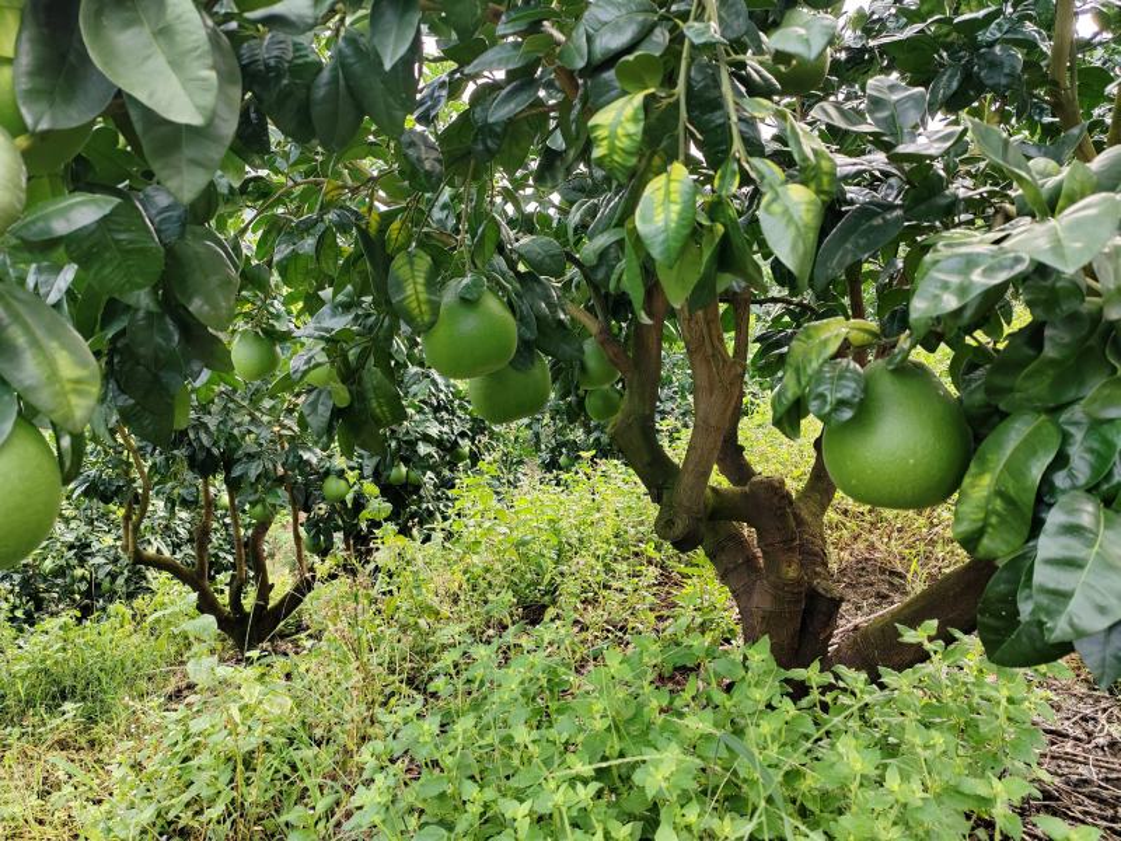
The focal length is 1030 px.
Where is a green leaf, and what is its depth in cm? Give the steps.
Pixel: (192, 142)
Endpoints: (164, 185), (233, 49)
Size in pixels = √((233 − 164)² + (185 − 49)²) = 153 px
Actual size ≈ 11.2 cm
Distance = focal length × actual size / size in pixels = 1030 × 11.2 / 153 = 75.4 cm
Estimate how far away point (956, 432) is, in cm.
94.0
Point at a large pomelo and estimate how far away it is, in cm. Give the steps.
Pixel: (900, 440)
Endpoints: (856, 501), (940, 380)
Size in pixels = √((940 − 856)² + (501 − 380)²) = 147 px
Actual size ≈ 13.4 cm
Distance = focal length × actual size / size in pixels = 1030 × 13.4 / 147 = 93.9 cm
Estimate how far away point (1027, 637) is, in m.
0.842
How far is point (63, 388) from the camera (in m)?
0.731
